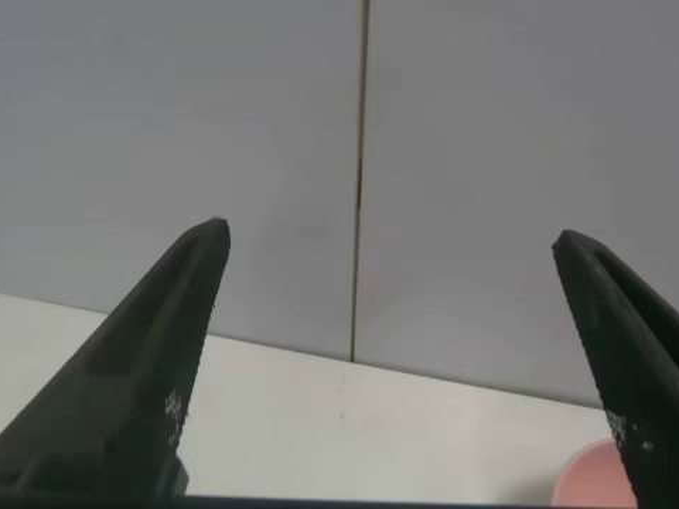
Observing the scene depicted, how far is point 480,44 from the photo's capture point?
249 millimetres

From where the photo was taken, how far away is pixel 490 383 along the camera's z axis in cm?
40.8

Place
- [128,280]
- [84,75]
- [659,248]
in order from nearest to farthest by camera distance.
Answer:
[659,248], [84,75], [128,280]

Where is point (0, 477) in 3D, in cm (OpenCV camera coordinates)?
(-4.5, 3.0, 6.2)

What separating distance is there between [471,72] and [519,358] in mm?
239

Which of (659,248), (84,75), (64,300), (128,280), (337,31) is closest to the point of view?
(337,31)

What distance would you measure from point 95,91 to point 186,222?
4.47 inches

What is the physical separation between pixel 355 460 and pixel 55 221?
33.5 cm

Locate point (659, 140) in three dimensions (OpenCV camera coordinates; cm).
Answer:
(18.3, -6.5, 25.5)

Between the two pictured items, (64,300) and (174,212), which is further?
(64,300)

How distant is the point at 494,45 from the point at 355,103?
8.6 centimetres

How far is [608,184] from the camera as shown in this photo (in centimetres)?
27.6

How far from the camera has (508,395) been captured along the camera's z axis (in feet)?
1.322

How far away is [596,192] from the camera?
0.925 ft

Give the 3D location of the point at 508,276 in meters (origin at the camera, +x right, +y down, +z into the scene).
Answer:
(0.125, 0.016, 0.335)

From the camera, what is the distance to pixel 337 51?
27.0 cm

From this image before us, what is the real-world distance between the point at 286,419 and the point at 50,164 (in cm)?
28.5

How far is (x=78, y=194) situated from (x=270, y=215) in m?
0.172

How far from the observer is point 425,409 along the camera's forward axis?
1.285 ft

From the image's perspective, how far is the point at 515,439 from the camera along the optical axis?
0.369m

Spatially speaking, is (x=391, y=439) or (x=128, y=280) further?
(x=128, y=280)

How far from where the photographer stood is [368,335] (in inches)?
16.11

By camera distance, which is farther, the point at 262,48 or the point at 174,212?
the point at 174,212
